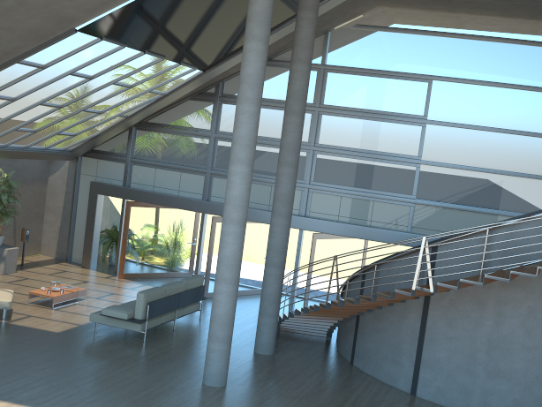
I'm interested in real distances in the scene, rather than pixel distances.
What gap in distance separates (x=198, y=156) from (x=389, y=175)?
4.76 metres

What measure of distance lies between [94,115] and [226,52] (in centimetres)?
346

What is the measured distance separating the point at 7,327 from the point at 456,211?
9.58 meters

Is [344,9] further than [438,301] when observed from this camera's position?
Yes

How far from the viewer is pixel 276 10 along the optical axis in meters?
15.1

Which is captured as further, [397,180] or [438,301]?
[397,180]

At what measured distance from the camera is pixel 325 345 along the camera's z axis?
1552 cm

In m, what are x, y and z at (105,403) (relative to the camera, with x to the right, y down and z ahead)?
(-2.28, 2.76, 10.78)

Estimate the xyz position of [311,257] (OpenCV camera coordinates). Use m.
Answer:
(0.90, 1.21, 17.56)

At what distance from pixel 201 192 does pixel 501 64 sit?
7.56 m

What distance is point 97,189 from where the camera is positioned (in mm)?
20277

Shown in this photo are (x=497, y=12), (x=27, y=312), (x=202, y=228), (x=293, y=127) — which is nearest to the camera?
(x=293, y=127)

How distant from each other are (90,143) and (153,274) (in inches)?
145

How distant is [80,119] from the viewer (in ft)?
58.3

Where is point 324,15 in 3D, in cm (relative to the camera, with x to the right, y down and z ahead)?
(113, -397, 1659)

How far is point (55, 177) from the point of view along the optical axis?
21434 mm

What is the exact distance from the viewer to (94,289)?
59.4 ft

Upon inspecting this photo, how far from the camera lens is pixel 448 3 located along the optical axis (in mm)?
15953

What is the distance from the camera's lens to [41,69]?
13739 millimetres

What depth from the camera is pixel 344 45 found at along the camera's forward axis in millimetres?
17724

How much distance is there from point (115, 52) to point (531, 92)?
881cm

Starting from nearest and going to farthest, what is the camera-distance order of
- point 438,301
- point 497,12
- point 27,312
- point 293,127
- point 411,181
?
1. point 438,301
2. point 293,127
3. point 27,312
4. point 497,12
5. point 411,181

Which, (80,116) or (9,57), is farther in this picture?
(80,116)
